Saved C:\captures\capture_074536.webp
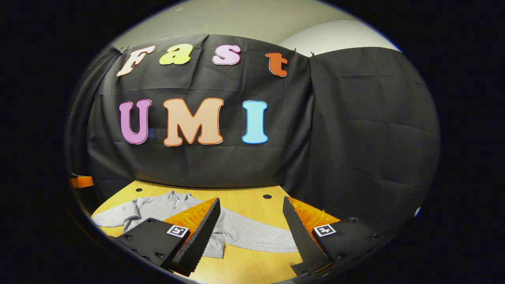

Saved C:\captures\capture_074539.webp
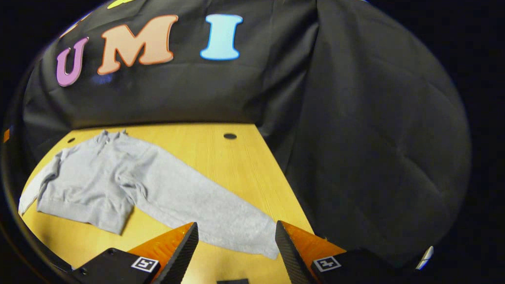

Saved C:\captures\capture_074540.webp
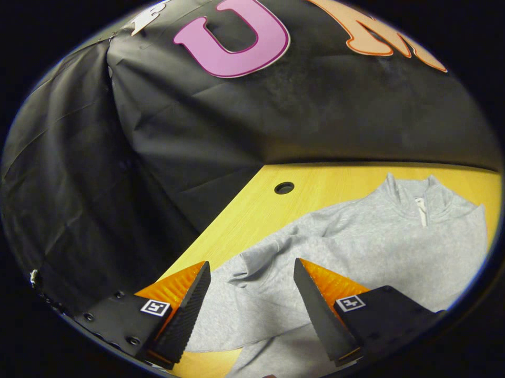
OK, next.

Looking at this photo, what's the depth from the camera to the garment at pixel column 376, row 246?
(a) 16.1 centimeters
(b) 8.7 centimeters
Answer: a
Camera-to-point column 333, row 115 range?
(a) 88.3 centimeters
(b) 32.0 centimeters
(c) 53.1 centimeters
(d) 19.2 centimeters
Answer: b
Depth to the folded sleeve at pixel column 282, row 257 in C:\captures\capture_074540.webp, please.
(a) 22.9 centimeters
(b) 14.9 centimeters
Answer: a
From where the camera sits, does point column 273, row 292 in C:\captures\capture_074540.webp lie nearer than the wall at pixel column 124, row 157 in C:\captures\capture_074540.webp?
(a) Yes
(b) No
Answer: a
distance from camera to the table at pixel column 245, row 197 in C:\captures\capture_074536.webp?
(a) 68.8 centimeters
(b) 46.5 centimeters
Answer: a
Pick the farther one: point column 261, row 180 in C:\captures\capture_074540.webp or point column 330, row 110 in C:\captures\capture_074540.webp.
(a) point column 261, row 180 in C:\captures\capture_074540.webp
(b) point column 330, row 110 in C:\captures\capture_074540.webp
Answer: a
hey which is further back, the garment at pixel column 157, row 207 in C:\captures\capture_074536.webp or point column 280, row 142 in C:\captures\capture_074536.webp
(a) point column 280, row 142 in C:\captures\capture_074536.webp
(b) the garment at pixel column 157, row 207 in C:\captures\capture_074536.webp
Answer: a
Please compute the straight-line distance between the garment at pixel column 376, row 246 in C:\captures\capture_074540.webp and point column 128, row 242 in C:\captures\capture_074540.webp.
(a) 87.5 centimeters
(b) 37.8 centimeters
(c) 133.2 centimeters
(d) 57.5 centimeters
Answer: a
